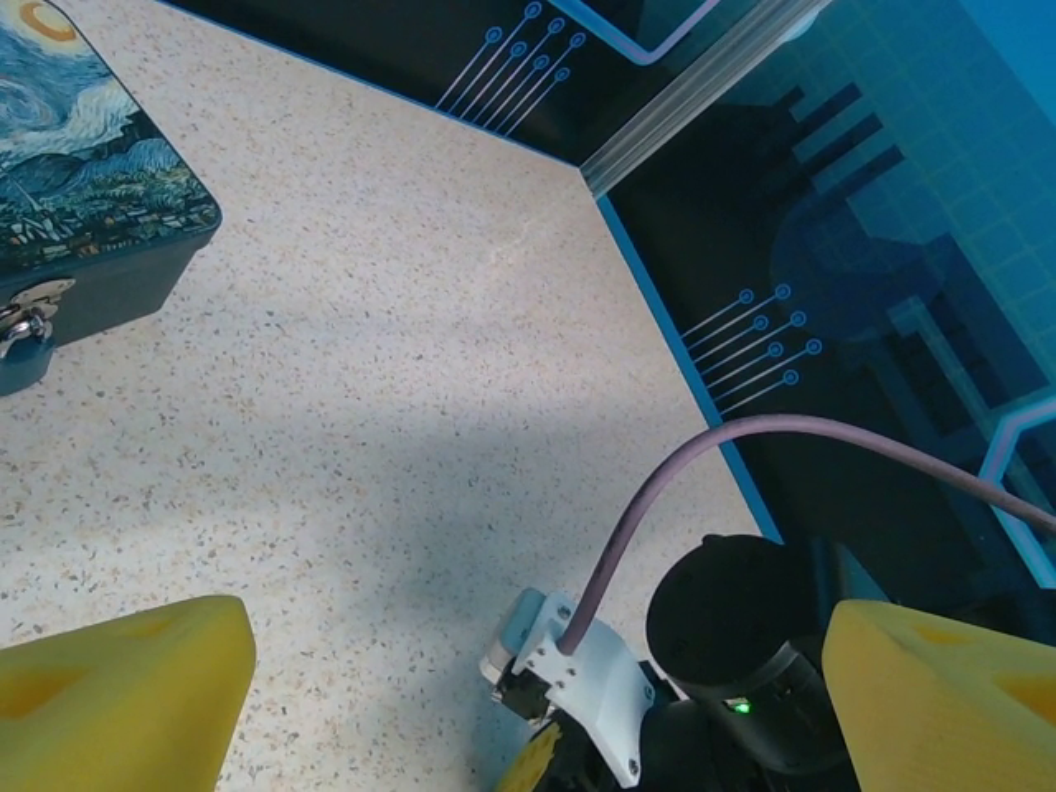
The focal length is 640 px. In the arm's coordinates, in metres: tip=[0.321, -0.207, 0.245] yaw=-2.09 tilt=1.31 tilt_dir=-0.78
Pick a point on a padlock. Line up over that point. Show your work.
Padlock: at (22, 319)
Going straight down, the gripper lands: below the picture
Gap right in the picture ≈ -0.098 m
Gap up in the picture ≈ 0.143 m
Picture right, in the arm's axes = (cos(yaw), sin(yaw)) = (cos(-2.09), sin(-2.09)) = (-0.496, -0.868)
Picture up, in the arm's axes = (-sin(yaw), cos(yaw)) = (0.868, -0.496)
Move = gap right × picture right + gap up × picture up = -0.098 × (-0.496, -0.868) + 0.143 × (0.868, -0.496) = (0.173, 0.014) m
Target = tip + move = (0.321, -0.207) + (0.173, 0.014) = (0.494, -0.193) m
Distance to move = √(0.173² + 0.014²) = 0.174 m
Lined up before the move (within 0.02 m)? 0.174 ≥ 0.02, so no
